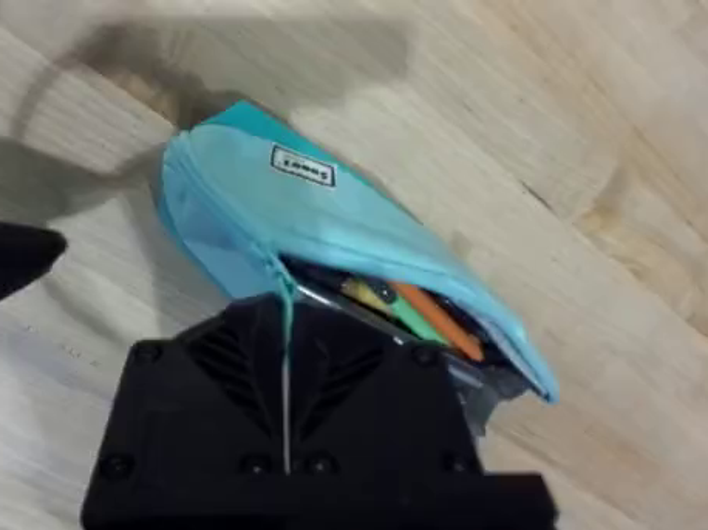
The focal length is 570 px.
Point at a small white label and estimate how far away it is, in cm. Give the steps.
Position in the image: (291, 163)
Endpoints: (270, 154), (334, 178)
Span in the image = sqrt((334 - 270)^2 + (178 - 154)^2) = 68 px
Physical span ≈ 3.2 cm
Depth = focal length * physical span / span in the image = 570 * 3.2 / 68 = 26.8 cm
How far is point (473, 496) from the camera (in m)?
0.107
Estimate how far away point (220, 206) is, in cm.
23.1
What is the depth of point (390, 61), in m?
0.300
